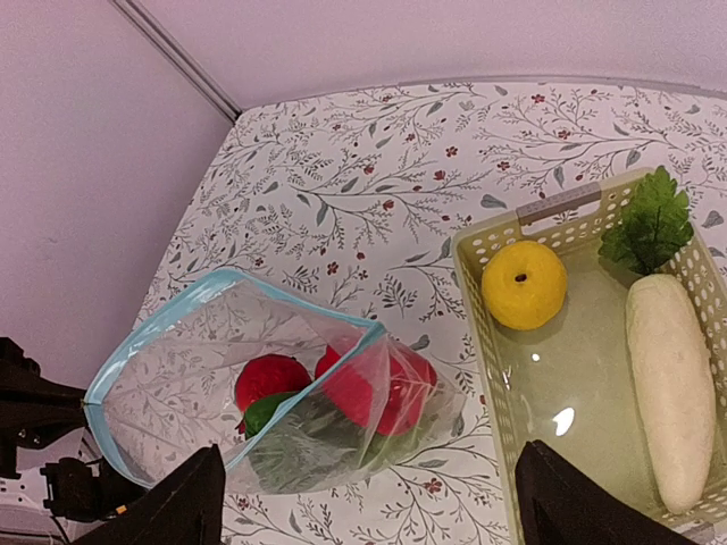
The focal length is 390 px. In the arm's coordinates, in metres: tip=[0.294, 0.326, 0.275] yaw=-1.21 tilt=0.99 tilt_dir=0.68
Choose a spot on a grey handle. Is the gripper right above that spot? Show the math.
Grey handle: pixel (586, 193)
Going straight down, the gripper lands at: (501, 451)
Error right in the picture ≈ 0.117 m
Error up in the picture ≈ 0.190 m
Picture right, in the arm's axes = (cos(yaw), sin(yaw)) = (cos(-1.21), sin(-1.21)) = (0.353, -0.936)
Picture up, in the arm's axes = (-sin(yaw), cos(yaw)) = (0.936, 0.353)
Move = error right * picture right + error up * picture up = 0.117 * (0.353, -0.936) + 0.190 * (0.936, 0.353) = (0.219, -0.042) m
New position = tip + move = (0.294, 0.326) + (0.219, -0.042) = (0.513, 0.284) m
Distance to move = sqrt(0.219^2 + (-0.042)^2) = 0.223 m
Lined up (within 0.02 m)? 0.223 >= 0.02, so no
